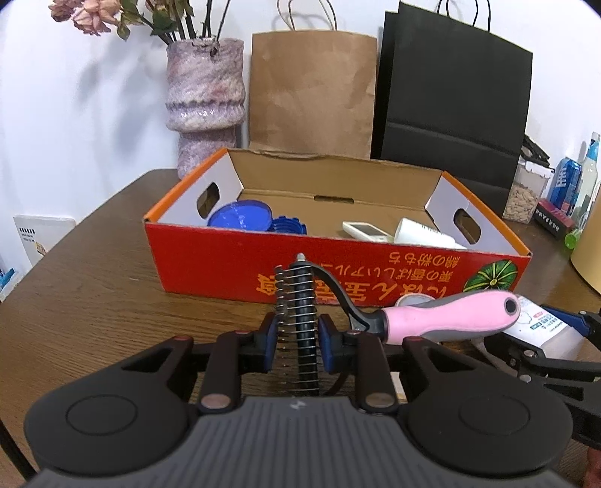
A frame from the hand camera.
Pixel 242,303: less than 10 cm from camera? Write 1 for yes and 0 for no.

0

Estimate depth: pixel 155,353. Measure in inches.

Its depth is about 3.1 in.

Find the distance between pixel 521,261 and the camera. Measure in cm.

Maybe 18.7 cm.

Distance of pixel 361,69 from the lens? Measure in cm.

The camera is 36.0 cm from pixel 361,69.

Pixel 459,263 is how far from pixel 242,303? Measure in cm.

roughly 17.6 cm

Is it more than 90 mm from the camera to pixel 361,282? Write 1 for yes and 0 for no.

1

